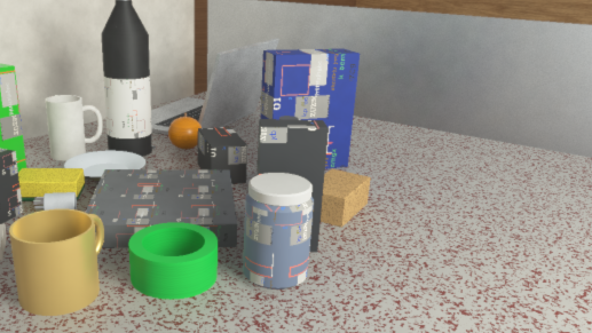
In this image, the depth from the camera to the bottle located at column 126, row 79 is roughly 40.7 in.
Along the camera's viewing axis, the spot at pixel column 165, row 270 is 24.5 in out.
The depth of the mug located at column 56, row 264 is 22.4 in.
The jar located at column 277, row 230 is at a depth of 25.2 in.
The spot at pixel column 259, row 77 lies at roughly 55.3 in from the camera.
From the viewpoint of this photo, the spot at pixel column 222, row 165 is 38.1 in away.
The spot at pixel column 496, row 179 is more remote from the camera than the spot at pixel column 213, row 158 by 5.8 in.
